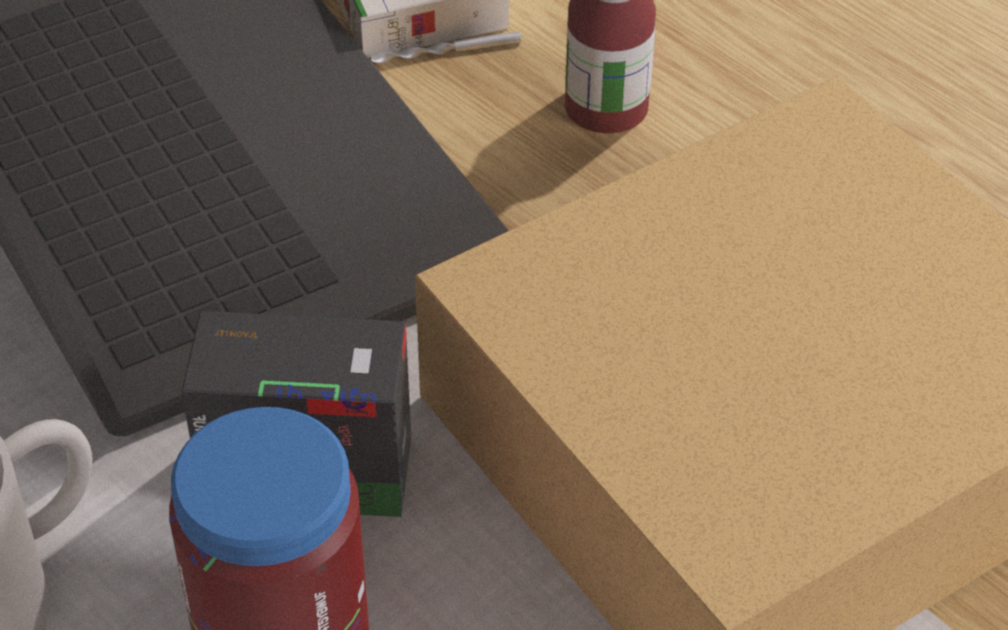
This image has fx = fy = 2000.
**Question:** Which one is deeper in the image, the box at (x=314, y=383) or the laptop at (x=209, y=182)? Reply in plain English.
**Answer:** My answer is the laptop.

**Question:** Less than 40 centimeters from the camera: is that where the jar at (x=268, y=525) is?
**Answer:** No

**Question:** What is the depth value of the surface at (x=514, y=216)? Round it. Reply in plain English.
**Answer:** I'd estimate 101 centimeters.

